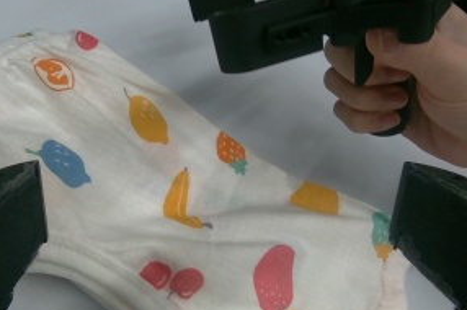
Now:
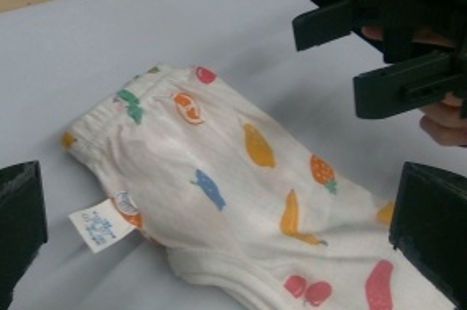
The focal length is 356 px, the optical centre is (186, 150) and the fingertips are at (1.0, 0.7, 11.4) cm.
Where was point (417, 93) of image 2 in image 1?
[280, 35]
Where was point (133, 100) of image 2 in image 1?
out of view
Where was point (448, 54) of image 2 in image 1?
out of view
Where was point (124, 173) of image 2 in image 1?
out of view
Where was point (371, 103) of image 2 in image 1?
[233, 52]
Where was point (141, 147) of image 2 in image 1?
out of view
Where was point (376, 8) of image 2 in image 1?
out of view
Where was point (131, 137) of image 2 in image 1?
out of view
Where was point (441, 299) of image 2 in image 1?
[357, 289]
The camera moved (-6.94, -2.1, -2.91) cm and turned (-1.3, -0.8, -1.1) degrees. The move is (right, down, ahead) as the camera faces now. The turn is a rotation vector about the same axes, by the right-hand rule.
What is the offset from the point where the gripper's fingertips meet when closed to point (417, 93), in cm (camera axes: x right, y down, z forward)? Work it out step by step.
In image 1: (280, 35)
Lens distortion: small
Without the rotation = (280, 35) rotated by (1.3, 0.8, 1.1) degrees = (288, 27)
Disparity in x = 288 - 417 = -129 px
Pixels from centre = 288 - 186 = 102 px
Depth = (focal length · move right - pixels from centre · move ahead) / disparity = (356 · (-6.94) - 102 · (-2.91)) / (-129) = (-2470.64 - (-296.82)) / (-129) = -2173.82 / (-129) = 16.9 cm
Right of the camera = (x - centre x) · depth / focal length = (417 - 186) · 16.9 / 356 = 11.0 cm
Down from the camera = (y - centre y) · depth / focal length = (93 - 150) · 16.9 / 356 = -2.7 cm
Offset = (right, down, depth) - fingertips = (11.0, -2.7, 16.9) - (1.0, 0.7, 11.4) = (10.0, -3.4, 5.5) cm
Would closing now pinch that exact spot? no
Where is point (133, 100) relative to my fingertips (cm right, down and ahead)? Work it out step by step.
In image 1: out of view, so can't triangulate
Estimated depth ≈ 20.3 cm
Right of the camera = (x - centre x) · depth / focal length = (133 - 186) · 20.3 / 356 = -3.0 cm
Down from the camera = (y - centre y) · depth / focal length = (100 - 150) · 20.3 / 356 = -2.9 cm
Offset = (right, down, depth) - fingertips = (-3.0, -2.9, 20.3) - (1.0, 0.7, 11.4) = (-4.0, -3.6, 8.9) cm
Would closing now pinch that exact spot? no
